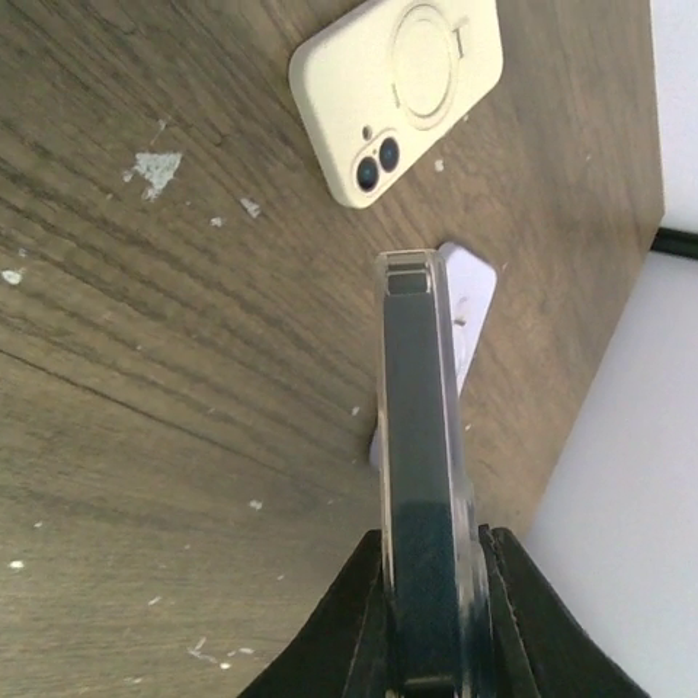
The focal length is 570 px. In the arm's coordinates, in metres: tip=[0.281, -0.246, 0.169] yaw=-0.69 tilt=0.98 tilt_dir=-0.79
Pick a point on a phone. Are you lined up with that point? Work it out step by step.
Phone: at (383, 80)
Going straight down, the gripper lands at: (6, 326)
Error right in the picture ~ 0.172 m
Error up in the picture ~ 0.057 m
Picture right, in the arm's axes = (cos(yaw), sin(yaw)) = (cos(-0.69), sin(-0.69)) = (0.771, -0.637)
Picture up, in the arm's axes = (-sin(yaw), cos(yaw)) = (0.637, 0.771)
Move = error right * picture right + error up * picture up = 0.172 * (0.771, -0.637) + 0.057 * (0.637, 0.771) = (0.169, -0.066) m
Target = tip + move = (0.281, -0.246) + (0.169, -0.066) = (0.450, -0.312) m
Distance to move = sqrt(0.169**2 + (-0.066)**2) = 0.181 m
Lined up (within 0.02 m)? 0.181 >= 0.02, so no
